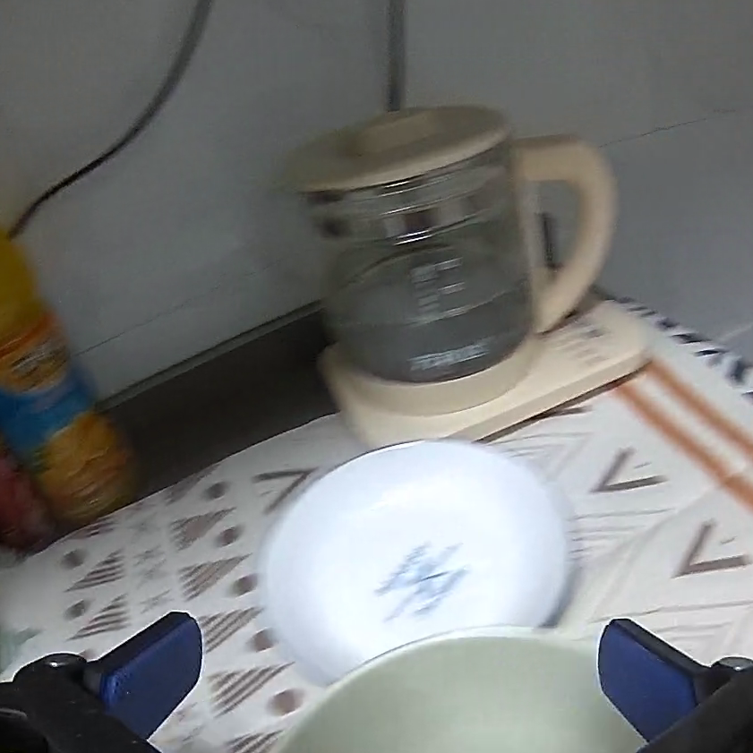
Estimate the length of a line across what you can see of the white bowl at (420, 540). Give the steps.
Real span ≈ 17.2 cm
Edges: (262, 590), (562, 509)
Span in the image = √((562 − 262)² + (590 − 509)²) = 311 px
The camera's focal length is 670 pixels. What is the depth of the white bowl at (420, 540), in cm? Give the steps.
Distance from the camera = focal length × real span / span in the image = 670 × 17.2 / 311 = 37.1 cm
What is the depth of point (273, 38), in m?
0.42
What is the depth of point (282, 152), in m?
0.48
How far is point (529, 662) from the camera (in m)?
0.23
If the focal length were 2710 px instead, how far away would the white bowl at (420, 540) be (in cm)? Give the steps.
Distance from the camera = focal length × real span / span in the image = 2710 × 17.2 / 311 = 149.9 cm
